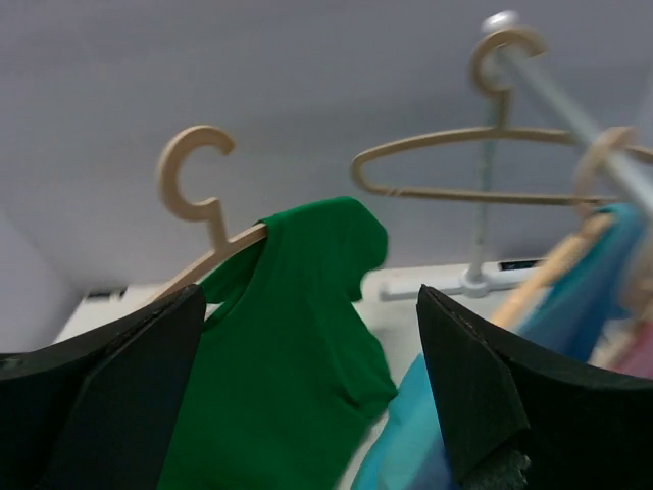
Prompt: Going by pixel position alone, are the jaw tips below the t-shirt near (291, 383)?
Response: No.

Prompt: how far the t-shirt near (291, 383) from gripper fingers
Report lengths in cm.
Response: It's 39.0 centimeters.

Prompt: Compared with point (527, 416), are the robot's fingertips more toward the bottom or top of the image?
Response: The robot's fingertips are closer to the top edge than point (527, 416).

